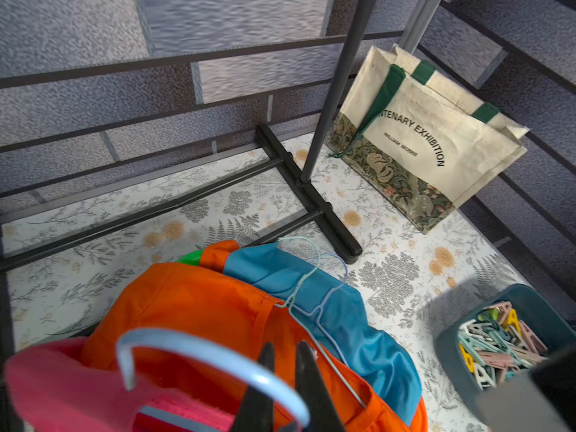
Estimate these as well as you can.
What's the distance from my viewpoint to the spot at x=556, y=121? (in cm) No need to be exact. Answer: Approximately 49 cm.
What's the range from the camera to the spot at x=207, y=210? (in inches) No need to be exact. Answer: Approximately 20 in.
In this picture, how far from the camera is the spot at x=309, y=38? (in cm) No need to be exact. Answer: Approximately 53 cm.
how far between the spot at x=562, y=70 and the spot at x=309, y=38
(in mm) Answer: Approximately 481 mm.
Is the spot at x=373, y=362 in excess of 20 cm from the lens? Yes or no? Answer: Yes.
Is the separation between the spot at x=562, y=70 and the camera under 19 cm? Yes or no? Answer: No.
